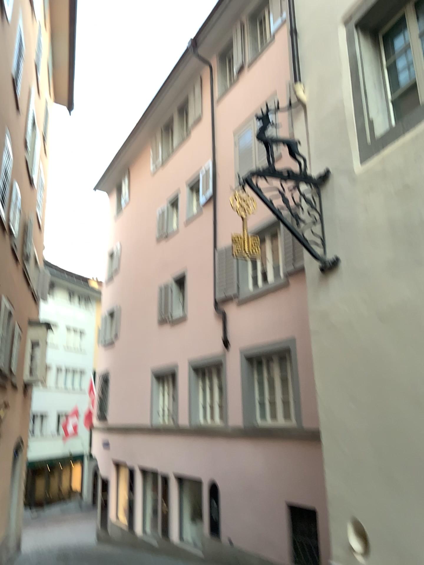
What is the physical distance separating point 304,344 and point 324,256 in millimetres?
934

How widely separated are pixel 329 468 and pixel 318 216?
2351 mm

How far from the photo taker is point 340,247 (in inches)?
169

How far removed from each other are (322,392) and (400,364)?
1.06 metres

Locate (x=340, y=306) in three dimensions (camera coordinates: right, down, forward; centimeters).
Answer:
(114, 23, 424)

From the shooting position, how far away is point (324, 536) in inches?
170

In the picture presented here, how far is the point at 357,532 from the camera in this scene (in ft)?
12.5

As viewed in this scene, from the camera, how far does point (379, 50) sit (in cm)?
428

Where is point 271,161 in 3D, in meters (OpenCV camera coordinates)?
(0.59, -1.20, 4.72)

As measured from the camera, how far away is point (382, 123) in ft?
13.4

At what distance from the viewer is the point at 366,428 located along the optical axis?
3818 millimetres

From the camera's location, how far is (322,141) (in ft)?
15.3

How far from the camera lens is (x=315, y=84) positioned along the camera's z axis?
4.80m

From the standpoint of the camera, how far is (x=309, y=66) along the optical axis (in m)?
4.89

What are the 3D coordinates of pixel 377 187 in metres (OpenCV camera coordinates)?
(1.36, -0.77, 3.88)
